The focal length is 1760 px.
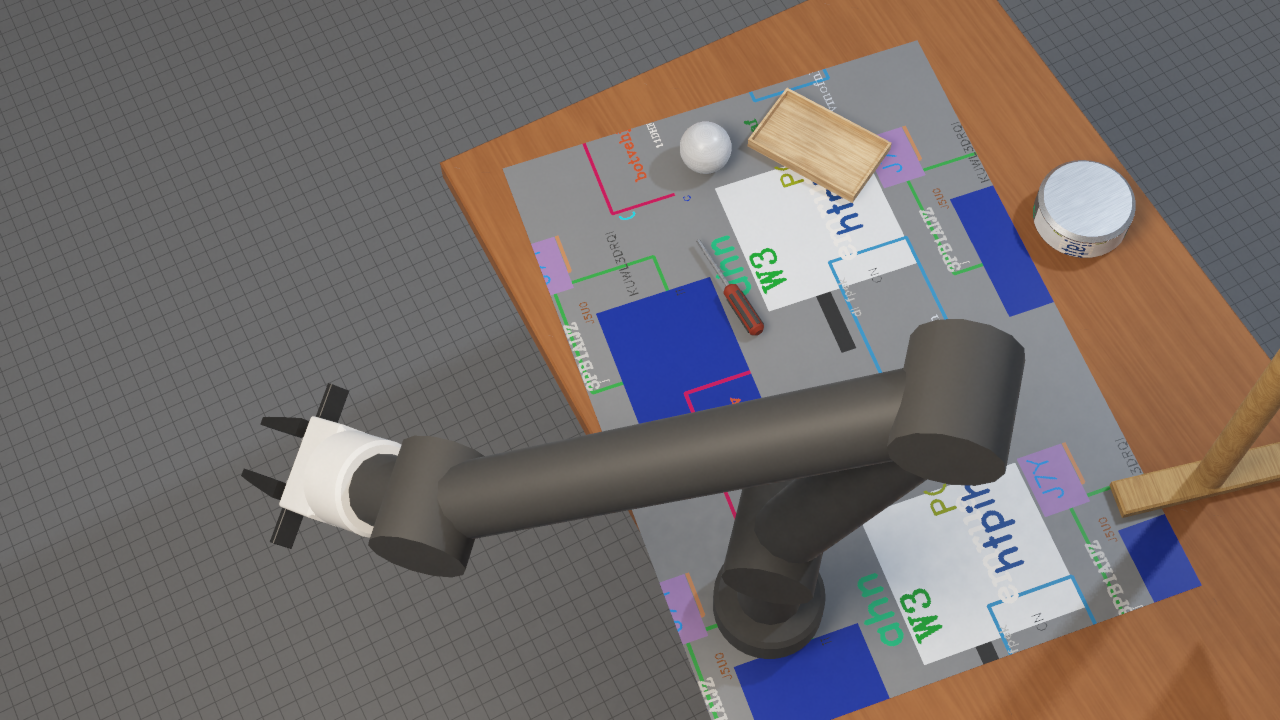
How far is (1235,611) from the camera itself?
55.70 inches

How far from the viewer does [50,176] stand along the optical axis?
2514mm

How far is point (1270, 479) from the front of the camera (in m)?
1.452

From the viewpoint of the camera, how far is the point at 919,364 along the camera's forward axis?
1.001 metres

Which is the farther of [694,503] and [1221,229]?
[1221,229]

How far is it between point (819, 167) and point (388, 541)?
63.0 cm

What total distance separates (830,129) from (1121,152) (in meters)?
1.020

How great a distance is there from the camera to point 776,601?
1290 mm

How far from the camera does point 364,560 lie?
2252 mm

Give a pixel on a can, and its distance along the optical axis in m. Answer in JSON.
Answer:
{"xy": [1084, 208], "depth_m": 1.541}

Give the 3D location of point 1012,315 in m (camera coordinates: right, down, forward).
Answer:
(0.325, -0.039, 1.535)

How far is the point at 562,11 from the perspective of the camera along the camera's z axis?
8.611 ft

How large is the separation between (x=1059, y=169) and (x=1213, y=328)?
0.630 ft

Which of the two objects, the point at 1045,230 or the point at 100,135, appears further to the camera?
the point at 100,135

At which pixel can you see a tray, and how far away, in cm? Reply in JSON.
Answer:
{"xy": [819, 145], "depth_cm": 161.1}

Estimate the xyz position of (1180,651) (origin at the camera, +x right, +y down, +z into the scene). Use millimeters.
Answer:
(430, 232, 1401)

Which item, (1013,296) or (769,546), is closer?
(769,546)

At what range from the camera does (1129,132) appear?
2.514m

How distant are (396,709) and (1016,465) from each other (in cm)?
98.7
